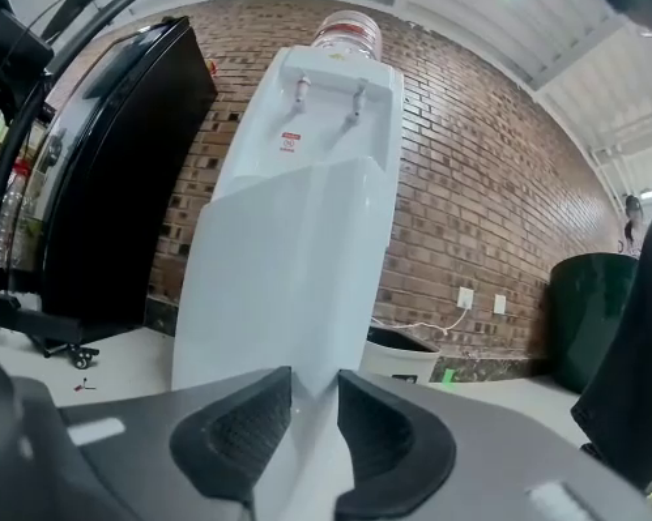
In the real scene, the spot at pixel [477, 209] and the spot at pixel [365, 135] are separated by 0.79 metres, point to point.
The camera's distance to the spot at pixel [280, 95] comes out to 0.33 metres.
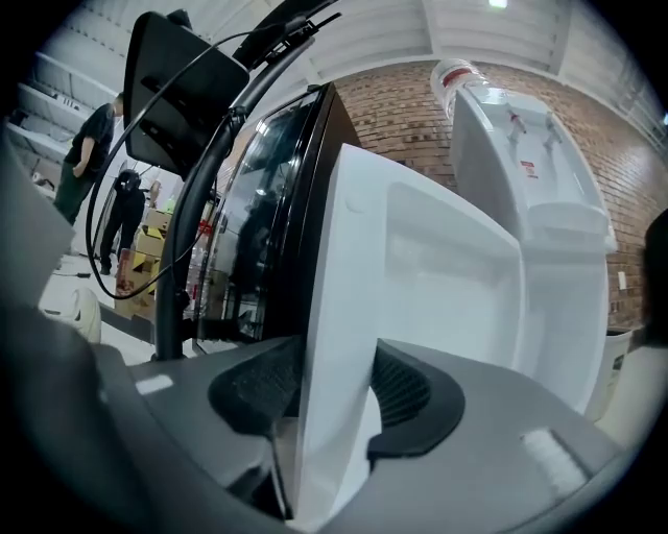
In the real scene, the spot at pixel [348, 280] and the spot at pixel [355, 213] are separated by 0.04 metres, point to point.
The camera's distance to the spot at pixel [460, 147] comes out to 0.32 metres.
